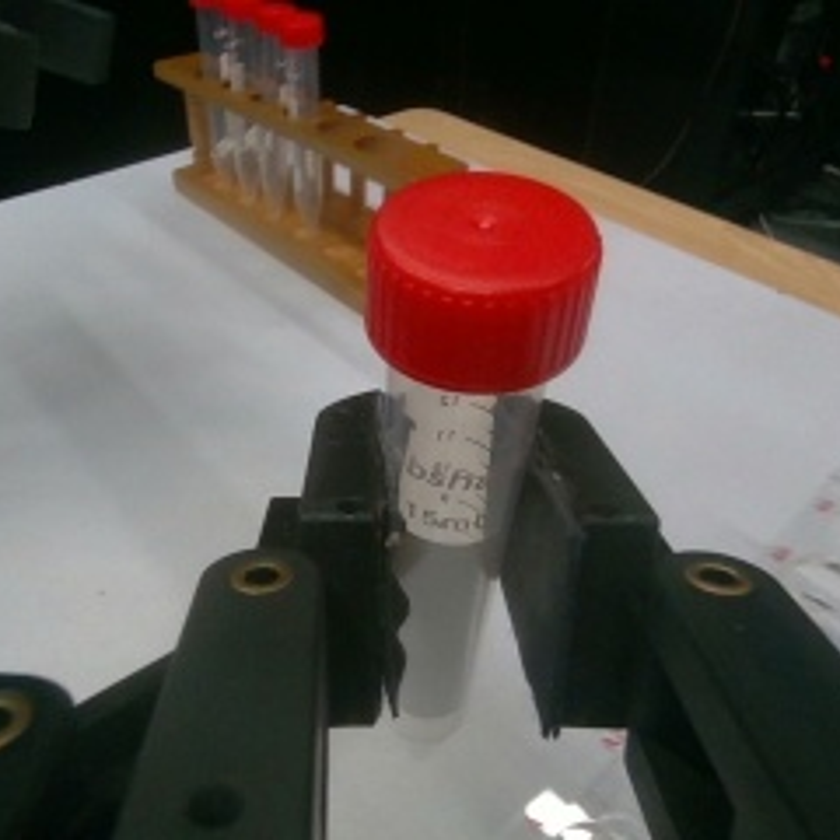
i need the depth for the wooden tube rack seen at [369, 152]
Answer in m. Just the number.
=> 0.371
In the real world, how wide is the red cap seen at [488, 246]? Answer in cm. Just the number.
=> 1.8
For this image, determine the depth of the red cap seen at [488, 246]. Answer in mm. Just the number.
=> 60
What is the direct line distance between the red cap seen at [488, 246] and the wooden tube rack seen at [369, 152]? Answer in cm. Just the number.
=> 33.3
